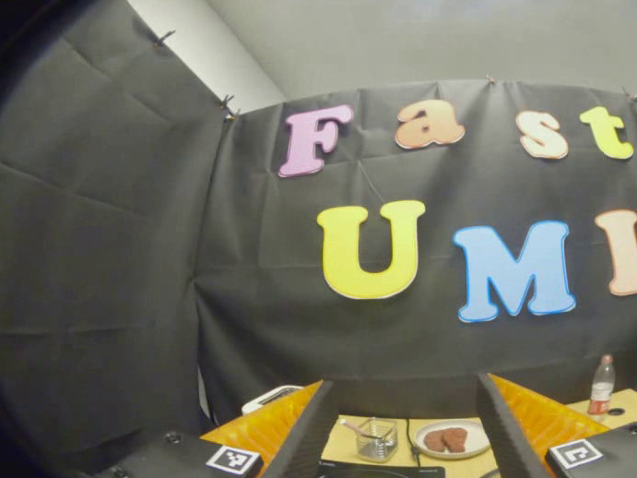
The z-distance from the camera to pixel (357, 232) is 37.0 inches.
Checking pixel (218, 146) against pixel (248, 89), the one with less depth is pixel (218, 146).
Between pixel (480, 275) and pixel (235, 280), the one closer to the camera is pixel (480, 275).
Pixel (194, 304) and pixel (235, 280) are 8.0 inches apart.
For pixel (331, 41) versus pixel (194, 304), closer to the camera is pixel (194, 304).
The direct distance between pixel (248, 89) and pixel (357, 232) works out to 85.7 inches.
